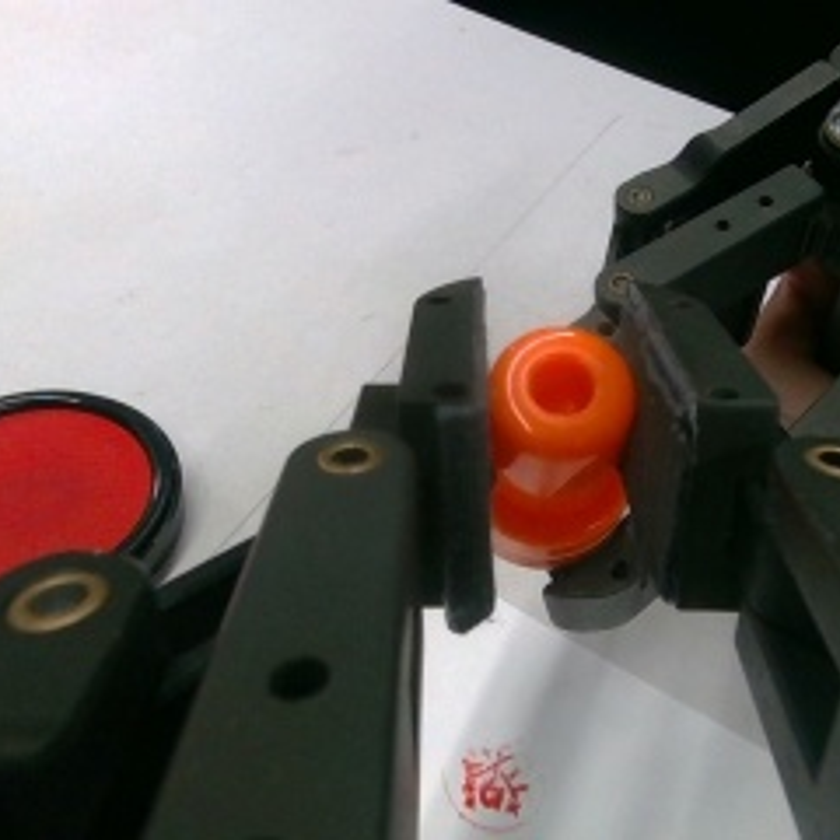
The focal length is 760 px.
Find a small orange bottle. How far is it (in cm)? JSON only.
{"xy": [558, 376], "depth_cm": 9.8}
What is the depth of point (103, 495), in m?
0.188
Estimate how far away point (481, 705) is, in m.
0.183
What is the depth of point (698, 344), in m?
0.091
